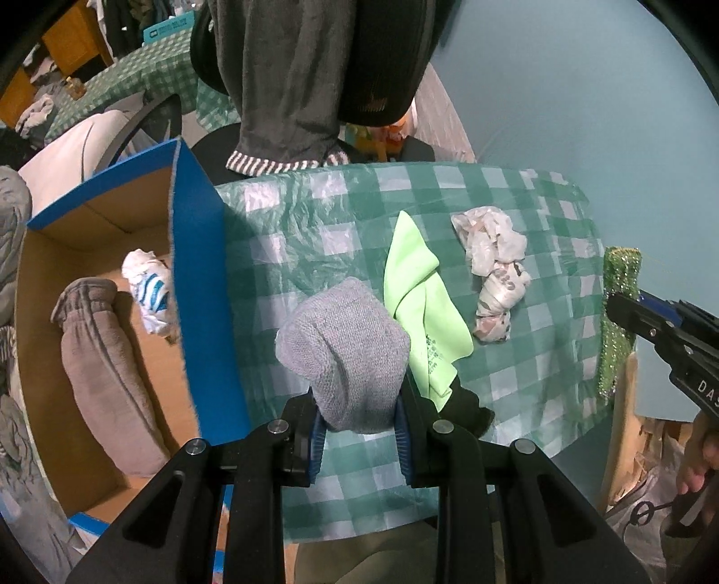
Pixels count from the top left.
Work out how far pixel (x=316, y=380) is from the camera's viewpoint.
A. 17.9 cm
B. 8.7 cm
B. 8.7 cm
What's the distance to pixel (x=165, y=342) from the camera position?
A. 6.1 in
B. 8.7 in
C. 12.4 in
B. 8.7 in
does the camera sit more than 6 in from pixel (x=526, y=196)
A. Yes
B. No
A. Yes
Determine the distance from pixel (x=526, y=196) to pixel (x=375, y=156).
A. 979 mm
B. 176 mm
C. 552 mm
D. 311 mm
C. 552 mm
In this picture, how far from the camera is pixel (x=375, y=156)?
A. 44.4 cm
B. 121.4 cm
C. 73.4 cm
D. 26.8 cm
C. 73.4 cm
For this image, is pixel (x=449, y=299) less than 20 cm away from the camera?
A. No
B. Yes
A. No
